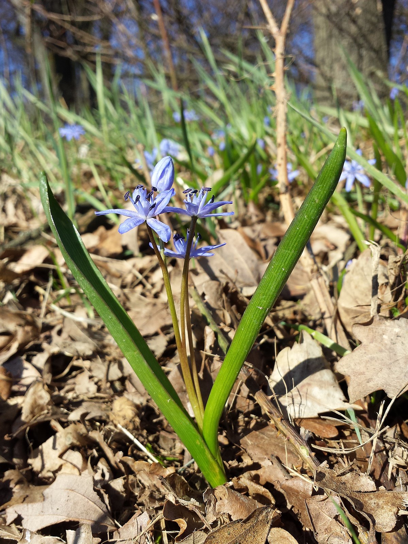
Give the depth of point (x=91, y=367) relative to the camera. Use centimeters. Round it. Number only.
28
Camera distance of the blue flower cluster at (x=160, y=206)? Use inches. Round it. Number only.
6
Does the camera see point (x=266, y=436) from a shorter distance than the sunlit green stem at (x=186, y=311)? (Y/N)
N.
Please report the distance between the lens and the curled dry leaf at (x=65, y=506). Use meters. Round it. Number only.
0.21
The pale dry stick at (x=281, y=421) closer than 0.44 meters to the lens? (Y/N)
Y.
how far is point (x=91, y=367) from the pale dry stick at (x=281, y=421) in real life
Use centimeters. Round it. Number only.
12
